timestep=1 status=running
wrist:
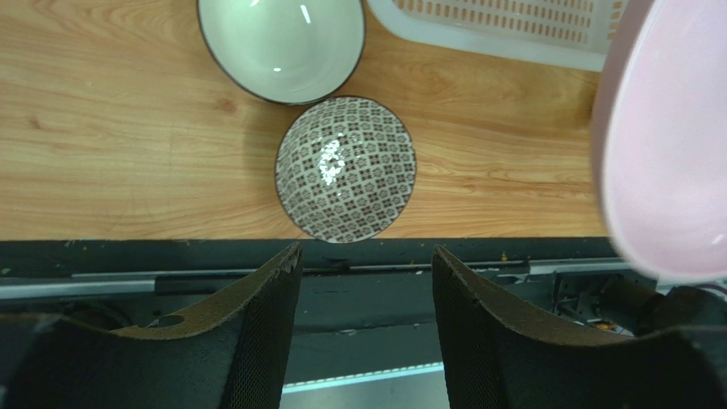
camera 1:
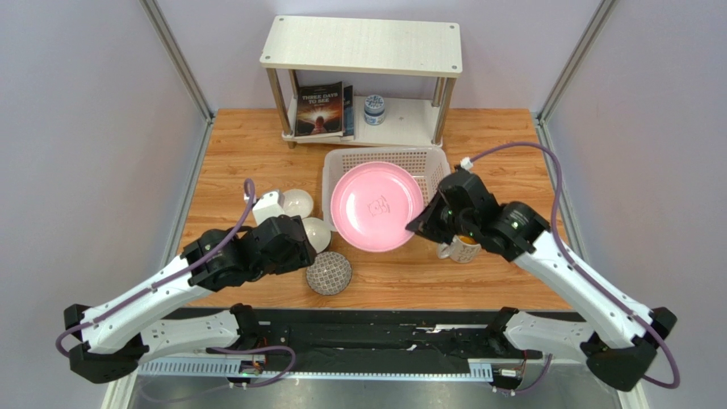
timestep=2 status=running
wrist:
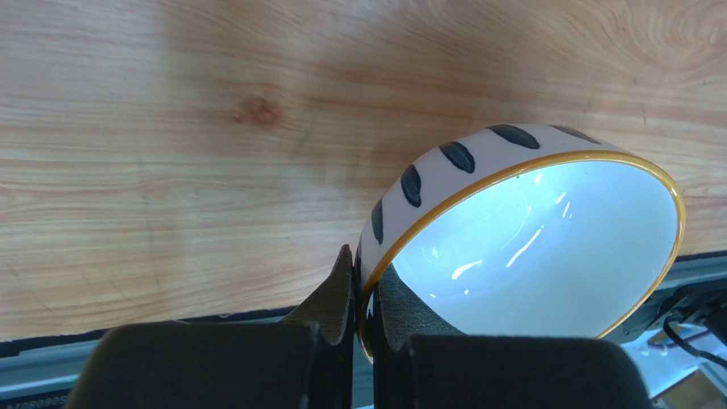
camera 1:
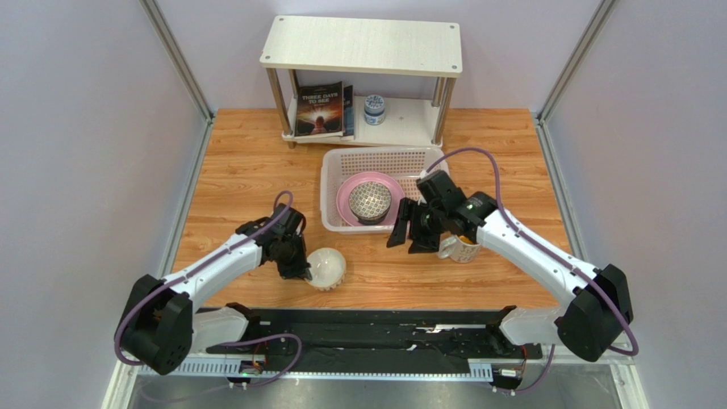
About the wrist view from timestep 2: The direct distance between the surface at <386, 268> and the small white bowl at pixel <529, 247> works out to 8.8 centimetres.
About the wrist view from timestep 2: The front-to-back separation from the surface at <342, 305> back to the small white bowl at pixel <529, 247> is 8.2 centimetres.
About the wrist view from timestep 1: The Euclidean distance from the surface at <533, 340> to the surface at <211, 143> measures 30.3 centimetres.
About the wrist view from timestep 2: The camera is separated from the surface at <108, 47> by 10.1 centimetres.
